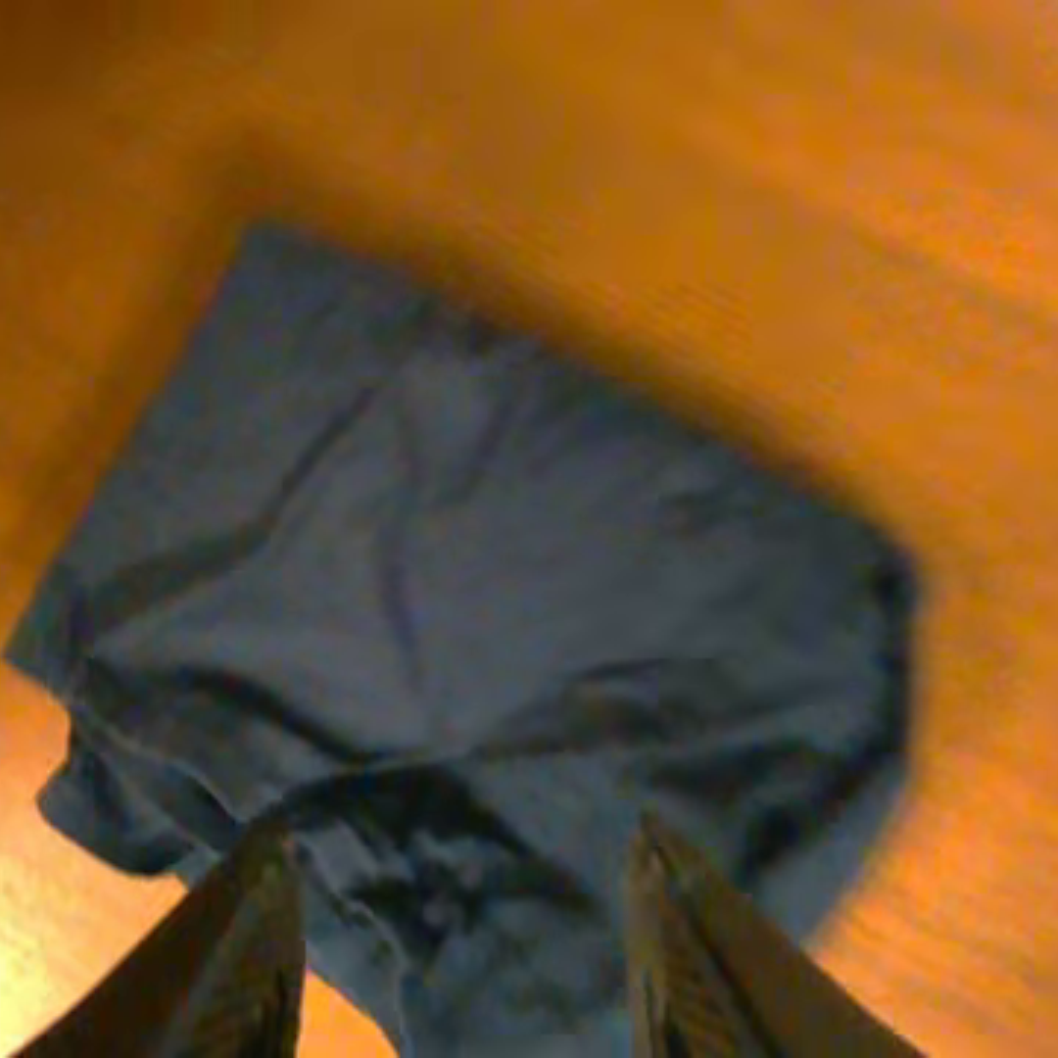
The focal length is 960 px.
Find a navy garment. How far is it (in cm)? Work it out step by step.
Pixel: (471, 615)
Opposite edges: (103, 475), (835, 900)
Size in pixels = √((835 − 103)² + (900 − 475)²) = 846 px
True size ≈ 28.2 cm
Distance from the camera = focal length × true size / size in pixels = 960 × 28.2 / 846 = 32.0 cm
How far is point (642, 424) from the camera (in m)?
0.329
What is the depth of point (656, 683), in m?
0.321
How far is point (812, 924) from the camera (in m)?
0.300
